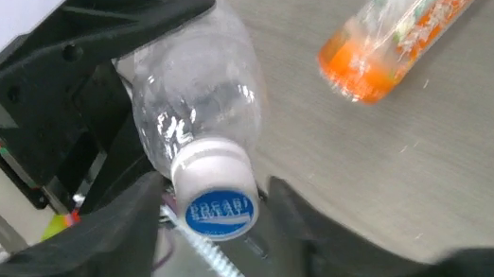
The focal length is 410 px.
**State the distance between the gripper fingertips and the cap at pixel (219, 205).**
11 mm

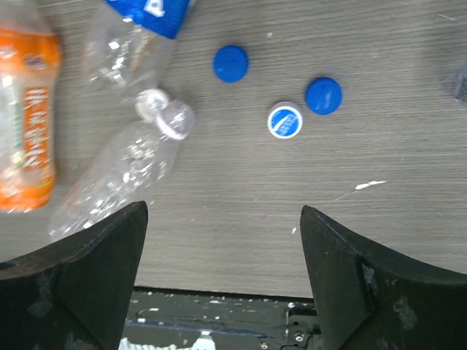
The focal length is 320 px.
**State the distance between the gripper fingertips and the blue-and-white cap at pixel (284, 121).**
149 mm

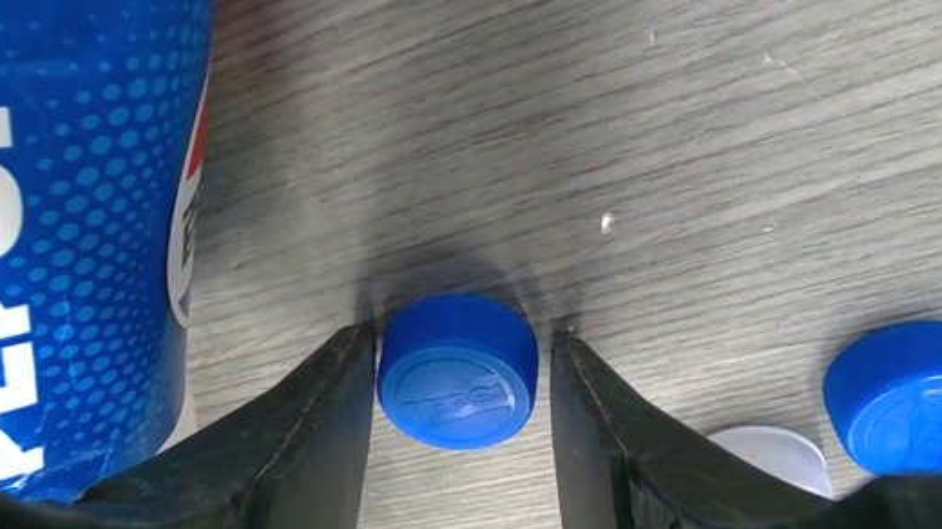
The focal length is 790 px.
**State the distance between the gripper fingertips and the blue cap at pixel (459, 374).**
10 mm

